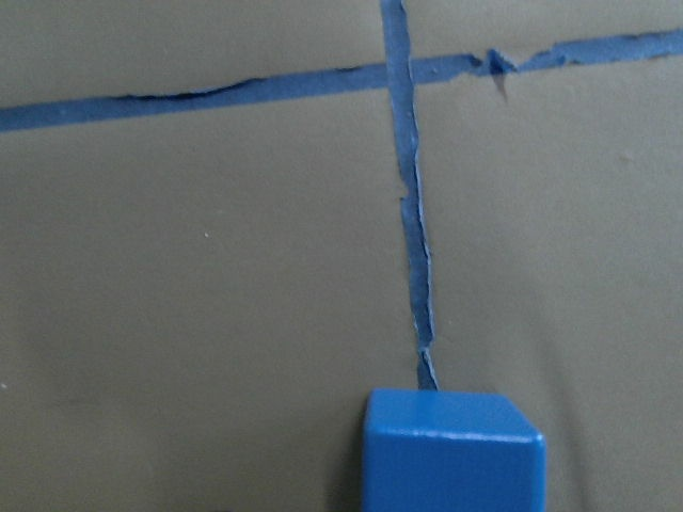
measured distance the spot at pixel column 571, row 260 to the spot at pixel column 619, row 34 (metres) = 0.087
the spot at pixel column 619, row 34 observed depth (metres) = 0.185
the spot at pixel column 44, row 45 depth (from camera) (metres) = 0.198
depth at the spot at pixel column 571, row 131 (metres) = 0.185
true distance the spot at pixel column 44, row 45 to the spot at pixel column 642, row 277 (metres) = 0.249
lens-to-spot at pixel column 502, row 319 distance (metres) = 0.184
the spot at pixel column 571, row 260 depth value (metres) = 0.183
